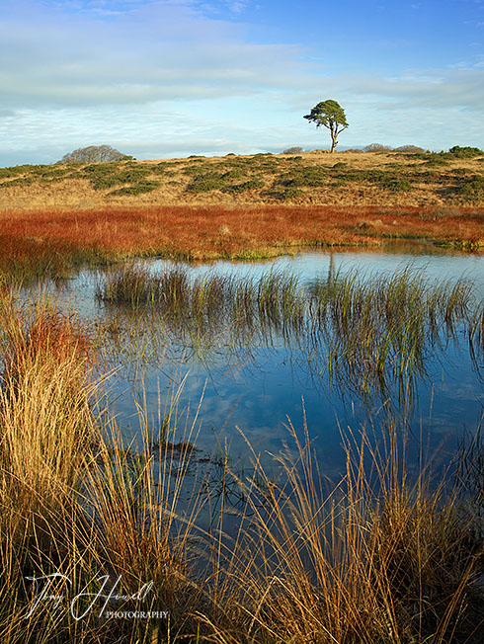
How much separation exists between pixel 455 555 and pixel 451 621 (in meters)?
0.34

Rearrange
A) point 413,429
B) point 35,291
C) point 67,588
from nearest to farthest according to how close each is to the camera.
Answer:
point 67,588
point 413,429
point 35,291

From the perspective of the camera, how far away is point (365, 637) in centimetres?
199

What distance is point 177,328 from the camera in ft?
25.4

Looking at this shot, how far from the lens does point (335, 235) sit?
18.2 metres

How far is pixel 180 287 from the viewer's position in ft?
30.8

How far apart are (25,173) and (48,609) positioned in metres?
51.8

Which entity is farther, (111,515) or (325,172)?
(325,172)

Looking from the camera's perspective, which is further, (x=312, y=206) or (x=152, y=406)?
(x=312, y=206)

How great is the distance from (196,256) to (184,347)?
8041 millimetres

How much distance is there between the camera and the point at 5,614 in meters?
2.13

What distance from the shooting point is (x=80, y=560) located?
2.16 metres

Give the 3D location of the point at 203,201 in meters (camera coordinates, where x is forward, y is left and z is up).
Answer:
(36.34, 2.68, 8.54)

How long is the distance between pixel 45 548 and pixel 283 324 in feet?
18.7

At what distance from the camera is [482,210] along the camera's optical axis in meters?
26.1

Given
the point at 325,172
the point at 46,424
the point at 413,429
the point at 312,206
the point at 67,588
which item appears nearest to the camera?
the point at 67,588

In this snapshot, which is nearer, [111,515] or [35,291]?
[111,515]

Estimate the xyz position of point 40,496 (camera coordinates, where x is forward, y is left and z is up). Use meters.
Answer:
(2.43, 0.95, -0.82)

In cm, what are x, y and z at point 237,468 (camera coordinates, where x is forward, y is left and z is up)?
(375, 3, -107)

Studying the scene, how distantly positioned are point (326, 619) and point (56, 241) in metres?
13.0

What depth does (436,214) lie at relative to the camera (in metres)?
24.3

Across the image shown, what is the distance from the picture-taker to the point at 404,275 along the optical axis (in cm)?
842

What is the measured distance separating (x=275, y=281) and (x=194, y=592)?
7.13 metres
